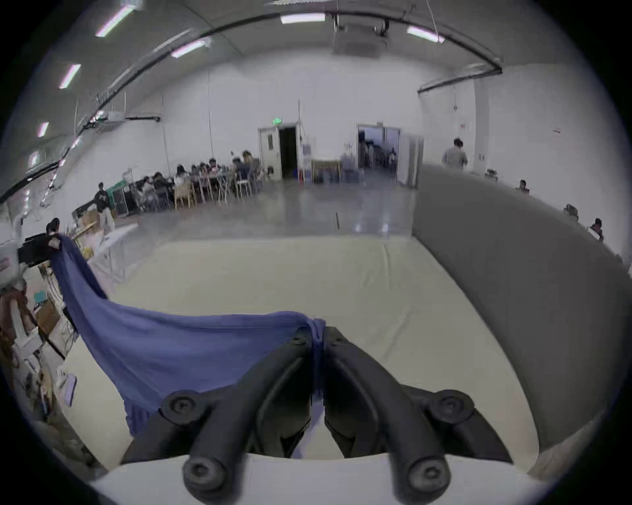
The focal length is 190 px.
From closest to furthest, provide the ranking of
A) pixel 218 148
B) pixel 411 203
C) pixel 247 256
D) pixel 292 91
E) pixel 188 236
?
pixel 247 256 → pixel 188 236 → pixel 411 203 → pixel 292 91 → pixel 218 148

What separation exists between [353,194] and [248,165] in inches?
116.25

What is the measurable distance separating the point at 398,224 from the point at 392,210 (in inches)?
31.00

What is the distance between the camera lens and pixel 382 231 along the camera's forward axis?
2.533m

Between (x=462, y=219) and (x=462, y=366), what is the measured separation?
621 mm

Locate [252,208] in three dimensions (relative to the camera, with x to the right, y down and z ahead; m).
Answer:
(-1.326, -0.927, 3.735)

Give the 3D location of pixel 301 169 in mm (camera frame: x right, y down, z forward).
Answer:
(-503, -3008, 6313)

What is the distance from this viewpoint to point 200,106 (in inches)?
192.04

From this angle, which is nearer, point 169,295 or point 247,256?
point 169,295

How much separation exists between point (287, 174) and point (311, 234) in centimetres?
532.9

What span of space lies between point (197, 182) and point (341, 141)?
5028 mm

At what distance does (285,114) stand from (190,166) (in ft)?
14.319

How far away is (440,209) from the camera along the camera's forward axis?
849 millimetres

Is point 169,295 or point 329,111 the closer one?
point 169,295

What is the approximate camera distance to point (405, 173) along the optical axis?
5657 mm

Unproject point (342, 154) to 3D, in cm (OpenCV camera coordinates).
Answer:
(96.1, -356.6, 616.1)

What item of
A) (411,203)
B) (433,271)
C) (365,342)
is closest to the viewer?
(365,342)

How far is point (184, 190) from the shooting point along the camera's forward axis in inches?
163.01

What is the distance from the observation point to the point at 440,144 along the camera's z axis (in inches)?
220.67

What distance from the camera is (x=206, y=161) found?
239.01 inches

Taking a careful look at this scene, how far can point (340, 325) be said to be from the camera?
61.7 centimetres

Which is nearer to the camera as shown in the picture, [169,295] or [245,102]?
[169,295]

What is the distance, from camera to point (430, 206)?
0.951 meters
